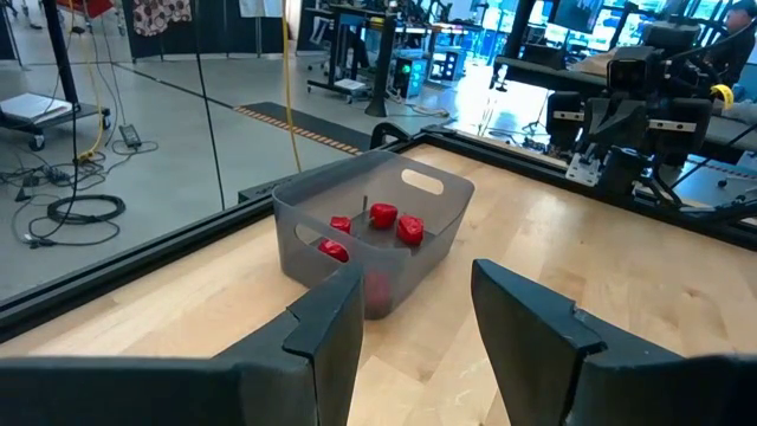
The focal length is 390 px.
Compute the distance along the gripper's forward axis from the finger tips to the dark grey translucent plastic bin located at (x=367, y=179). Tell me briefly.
Something like 369 mm.
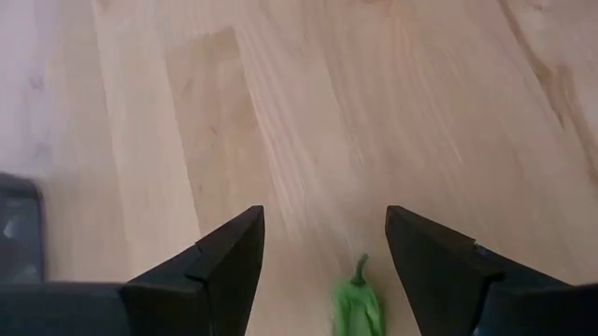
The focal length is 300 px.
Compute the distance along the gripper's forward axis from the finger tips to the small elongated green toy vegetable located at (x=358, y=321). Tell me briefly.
Something like 9 mm.
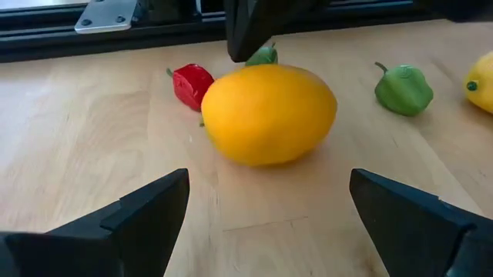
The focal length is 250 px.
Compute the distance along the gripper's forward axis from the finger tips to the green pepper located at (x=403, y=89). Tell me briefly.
Something like 71 mm.
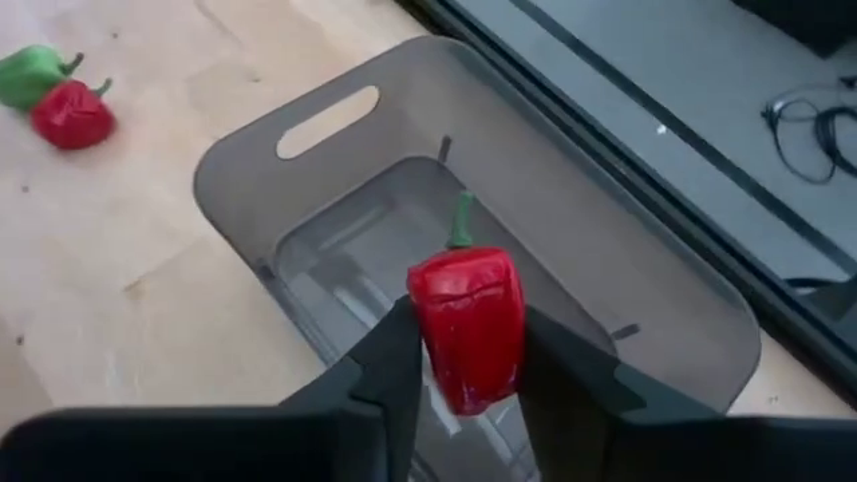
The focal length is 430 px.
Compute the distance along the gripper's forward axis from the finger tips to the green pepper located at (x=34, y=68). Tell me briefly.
Something like 155 mm.
